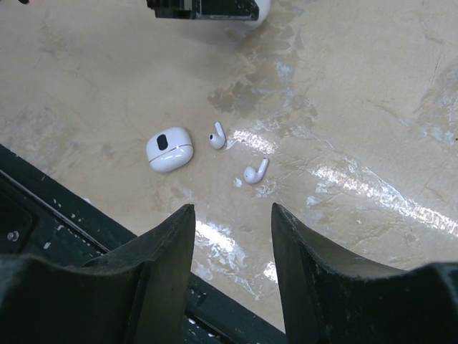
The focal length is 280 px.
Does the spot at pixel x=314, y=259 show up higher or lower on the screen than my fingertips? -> lower
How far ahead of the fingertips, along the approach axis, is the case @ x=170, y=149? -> approximately 13.5 cm
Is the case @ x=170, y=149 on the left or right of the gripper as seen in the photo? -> left
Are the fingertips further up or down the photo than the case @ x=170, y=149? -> down
